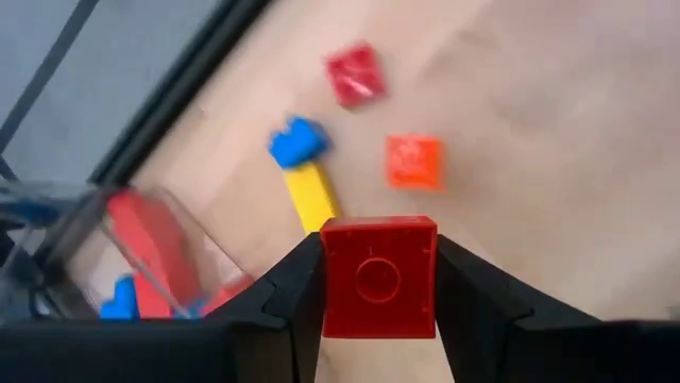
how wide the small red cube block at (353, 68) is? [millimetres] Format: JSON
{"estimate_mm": 32}
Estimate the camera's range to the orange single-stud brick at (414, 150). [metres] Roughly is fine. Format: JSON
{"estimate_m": 0.21}
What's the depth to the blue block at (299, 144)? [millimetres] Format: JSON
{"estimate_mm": 224}
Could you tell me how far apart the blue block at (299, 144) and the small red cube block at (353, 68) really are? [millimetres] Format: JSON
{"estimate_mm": 62}
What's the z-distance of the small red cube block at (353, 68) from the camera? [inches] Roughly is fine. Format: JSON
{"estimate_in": 9}
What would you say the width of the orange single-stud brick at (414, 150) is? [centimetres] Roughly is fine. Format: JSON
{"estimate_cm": 3}
